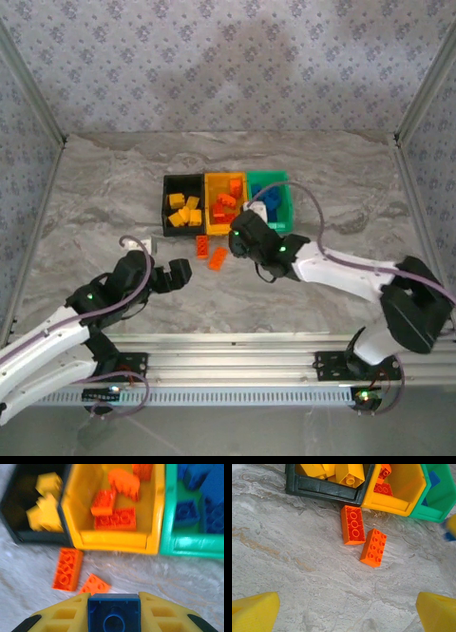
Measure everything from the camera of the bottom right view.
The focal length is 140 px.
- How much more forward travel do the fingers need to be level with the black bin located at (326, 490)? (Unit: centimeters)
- About 15 cm.
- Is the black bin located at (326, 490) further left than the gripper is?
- Yes.
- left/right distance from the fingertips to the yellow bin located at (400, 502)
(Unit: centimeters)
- 10 cm to the right.
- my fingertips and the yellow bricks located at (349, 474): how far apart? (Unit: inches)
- About 7 in.
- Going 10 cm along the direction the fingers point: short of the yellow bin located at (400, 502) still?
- Yes.
